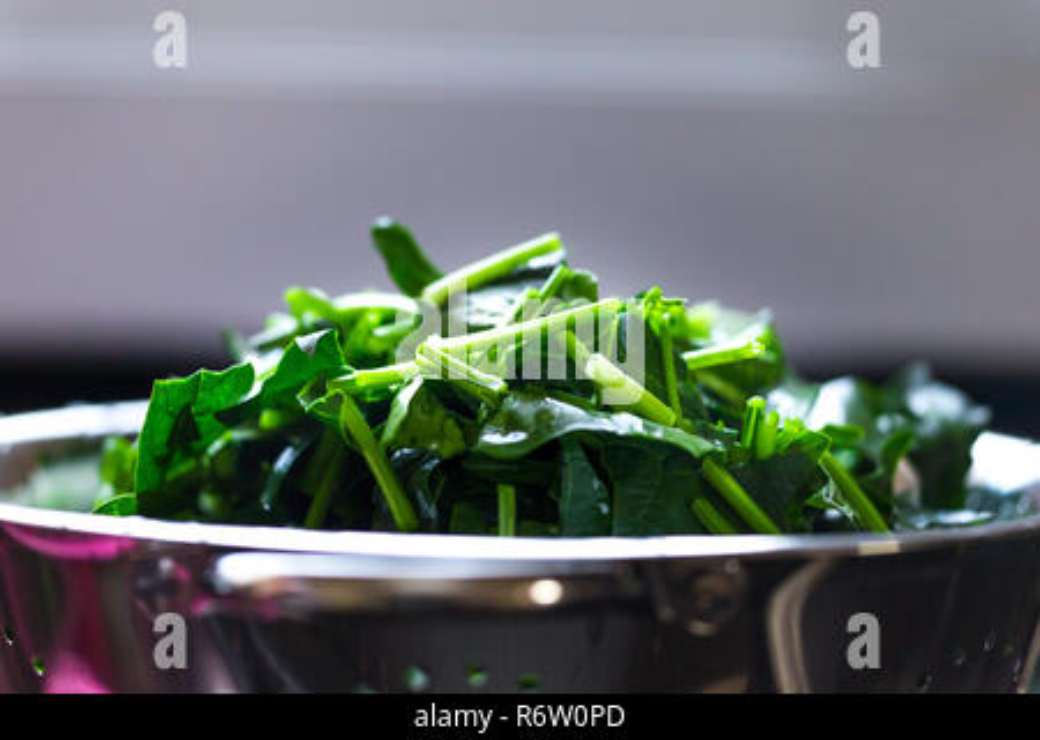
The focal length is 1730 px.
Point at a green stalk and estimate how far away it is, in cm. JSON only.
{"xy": [523, 327], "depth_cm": 40.7}
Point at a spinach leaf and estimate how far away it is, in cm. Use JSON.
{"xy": [581, 493], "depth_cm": 38.2}
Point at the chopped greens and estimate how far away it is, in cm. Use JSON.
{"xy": [539, 419], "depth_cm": 38.5}
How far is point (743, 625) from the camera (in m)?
0.343
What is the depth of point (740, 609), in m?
0.342
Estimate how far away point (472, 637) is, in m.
0.339
